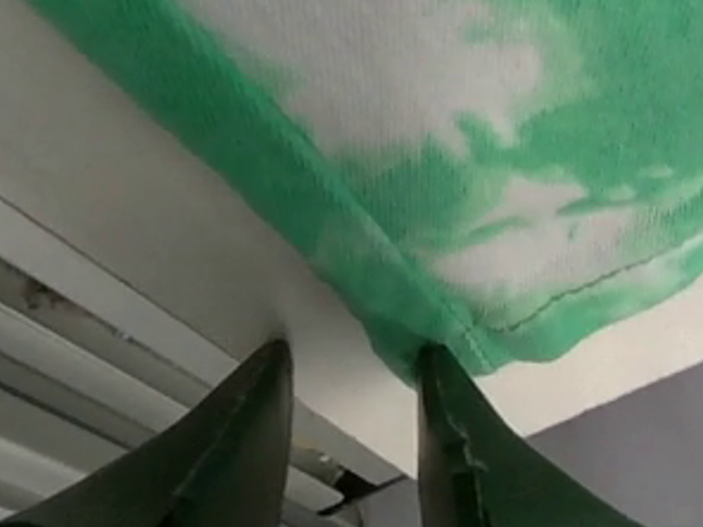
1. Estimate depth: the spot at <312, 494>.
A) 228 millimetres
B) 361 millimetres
A
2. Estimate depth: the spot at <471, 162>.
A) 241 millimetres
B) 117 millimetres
B
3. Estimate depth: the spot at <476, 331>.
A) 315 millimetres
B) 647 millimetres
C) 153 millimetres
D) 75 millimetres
C
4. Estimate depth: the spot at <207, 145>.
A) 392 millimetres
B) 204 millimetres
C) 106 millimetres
C
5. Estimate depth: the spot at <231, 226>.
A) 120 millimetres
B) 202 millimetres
A
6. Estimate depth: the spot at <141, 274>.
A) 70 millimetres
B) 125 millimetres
B
